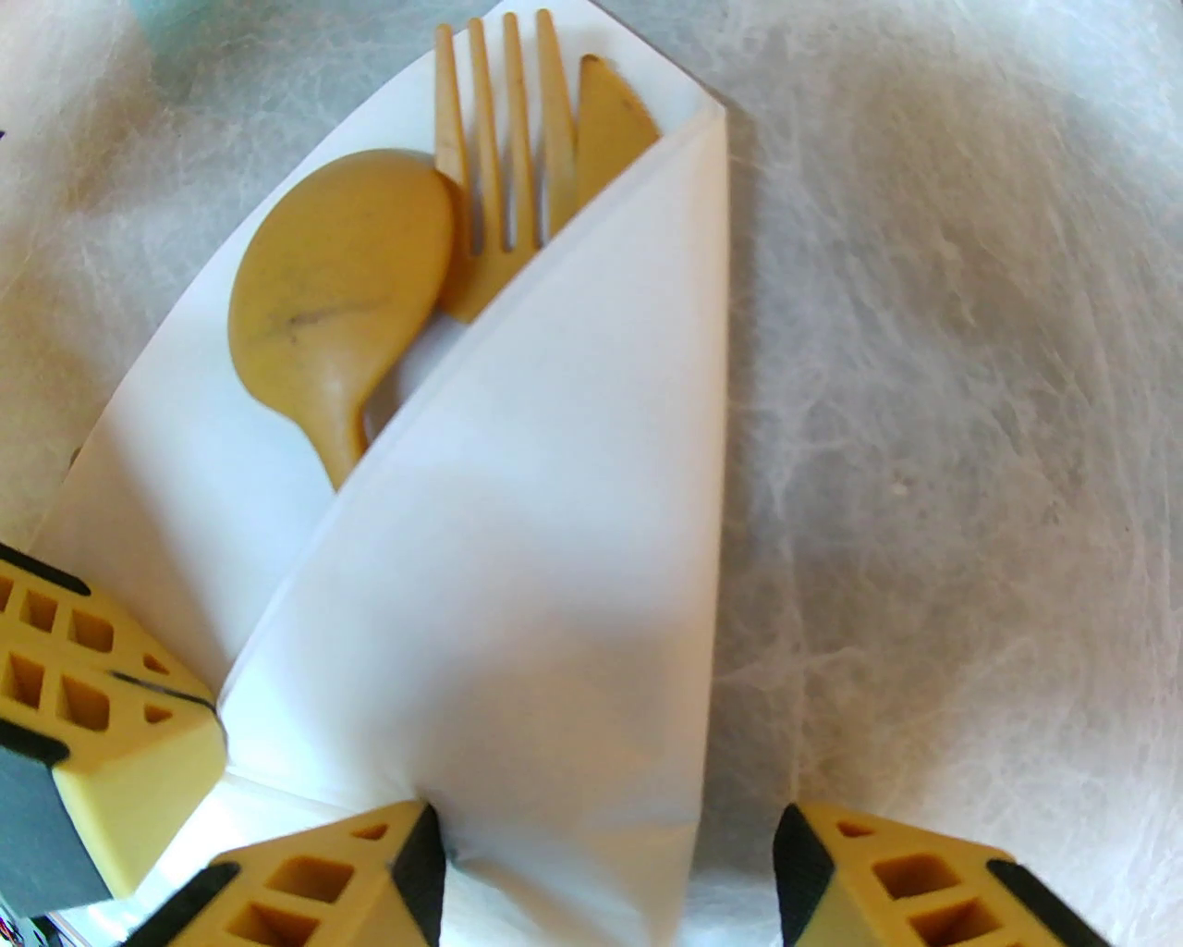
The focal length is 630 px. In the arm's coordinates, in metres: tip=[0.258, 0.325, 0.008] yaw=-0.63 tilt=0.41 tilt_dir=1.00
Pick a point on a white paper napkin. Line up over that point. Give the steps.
White paper napkin: pixel (518, 593)
Going straight down, the gripper lands at: (612, 816)
Gap right in the image ≈ -0.012 m
Gap up in the image ≈ 0.038 m
Image right, in the arm's axes = (cos(yaw), sin(yaw)) = (cos(-0.63), sin(-0.63)) = (0.808, -0.589)
Image up, in the arm's axes = (-sin(yaw), cos(yaw)) = (0.589, 0.808)
Move = gap right × image right + gap up × image up = -0.012 × (0.808, -0.589) + 0.038 × (0.589, 0.808) = (0.013, 0.038) m
New position = tip + move = (0.258, 0.325) + (0.013, 0.038) = (0.271, 0.363) m
Length of the move = √(0.013² + 0.038²) = 0.040 m
Lined up before moving (within 0.02 m)? 0.040 ≥ 0.02, so no
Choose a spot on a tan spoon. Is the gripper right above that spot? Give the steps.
Tan spoon: pixel (343, 288)
Going straight down, the gripper lands at: (612, 816)
Gap right in the image ≈ -0.036 m
Gap up in the image ≈ 0.079 m
Image right, in the arm's axes = (cos(yaw), sin(yaw)) = (cos(-0.63), sin(-0.63)) = (0.808, -0.589)
Image up, in the arm's axes = (-sin(yaw), cos(yaw)) = (0.589, 0.808)
Move = gap right × image right + gap up × image up = -0.036 × (0.808, -0.589) + 0.079 × (0.589, 0.808) = (0.017, 0.085) m
New position = tip + move = (0.258, 0.325) + (0.017, 0.085) = (0.275, 0.410) m
Length of the move = √(0.017² + 0.085²) = 0.087 m
Lined up (within 0.02 m)? 0.087 ≥ 0.02, so no
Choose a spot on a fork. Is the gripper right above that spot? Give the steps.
Fork: pixel (490, 274)
Going straight down, the gripper lands at: (612, 816)
Gap right in the image ≈ -0.016 m
Gap up in the image ≈ 0.081 m
Image right, in the arm's axes = (cos(yaw), sin(yaw)) = (cos(-0.63), sin(-0.63)) = (0.808, -0.589)
Image up, in the arm's axes = (-sin(yaw), cos(yaw)) = (0.589, 0.808)
Move = gap right × image right + gap up × image up = -0.016 × (0.808, -0.589) + 0.081 × (0.589, 0.808) = (0.035, 0.075) m
New position = tip + move = (0.258, 0.325) + (0.035, 0.075) = (0.293, 0.400) m
Length of the move = √(0.035² + 0.075²) = 0.083 m
Lined up (within 0.02 m)? 0.083 ≥ 0.02, so no
